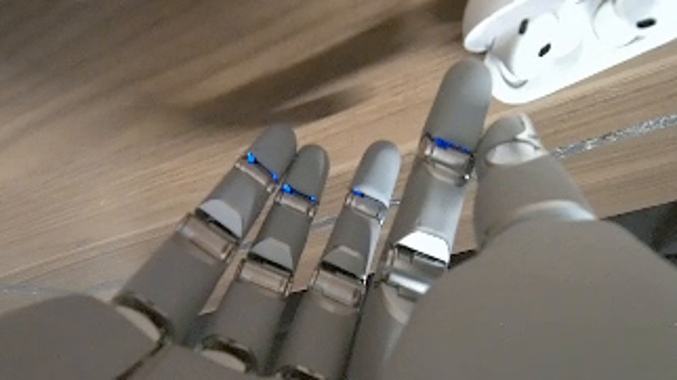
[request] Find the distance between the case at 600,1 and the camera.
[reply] It's 14.3 cm away.
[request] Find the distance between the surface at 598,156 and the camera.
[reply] It's 31.8 cm away.
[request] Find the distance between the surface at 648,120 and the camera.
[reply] It's 27.6 cm away.
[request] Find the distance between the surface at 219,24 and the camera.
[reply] It's 14.6 cm away.
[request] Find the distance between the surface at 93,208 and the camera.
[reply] It's 24.9 cm away.
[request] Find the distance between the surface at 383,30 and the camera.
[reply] It's 16.2 cm away.
